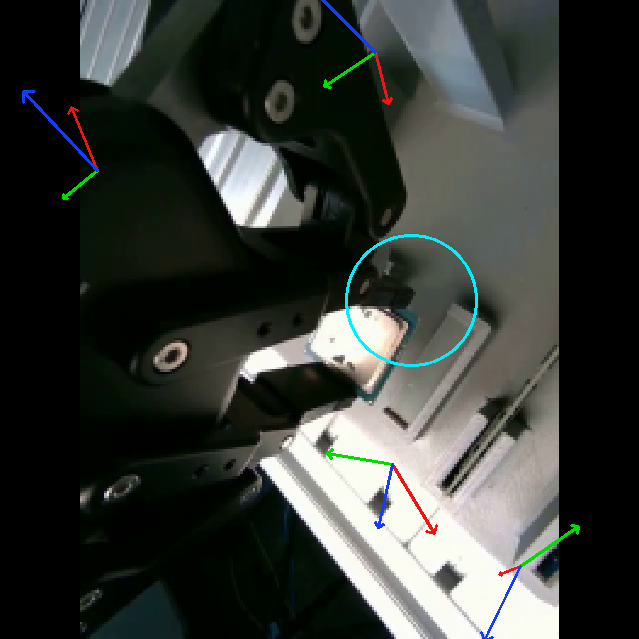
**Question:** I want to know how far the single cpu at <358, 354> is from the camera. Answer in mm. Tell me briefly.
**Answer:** About 151 mm from the camera.

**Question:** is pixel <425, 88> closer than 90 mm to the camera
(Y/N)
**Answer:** N.

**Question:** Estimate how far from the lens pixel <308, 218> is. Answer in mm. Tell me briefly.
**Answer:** Somewhere near 114 mm.

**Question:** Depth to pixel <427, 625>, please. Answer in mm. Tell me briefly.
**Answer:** The depth is 172 mm.

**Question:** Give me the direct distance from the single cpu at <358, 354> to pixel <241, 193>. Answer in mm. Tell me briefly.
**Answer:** That's roughly 150 mm.

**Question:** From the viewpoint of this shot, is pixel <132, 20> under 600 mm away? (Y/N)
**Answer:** Y.

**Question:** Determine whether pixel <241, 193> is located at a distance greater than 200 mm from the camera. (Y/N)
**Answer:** Y.

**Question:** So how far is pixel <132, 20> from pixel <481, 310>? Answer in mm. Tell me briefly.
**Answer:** The distance is about 388 mm.

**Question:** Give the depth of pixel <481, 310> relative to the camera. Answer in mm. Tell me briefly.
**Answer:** Roughly 158 mm.

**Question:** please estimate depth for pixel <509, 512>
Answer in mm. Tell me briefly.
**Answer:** 149 mm from the camera.

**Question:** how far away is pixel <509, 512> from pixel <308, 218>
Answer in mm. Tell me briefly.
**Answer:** roughly 132 mm

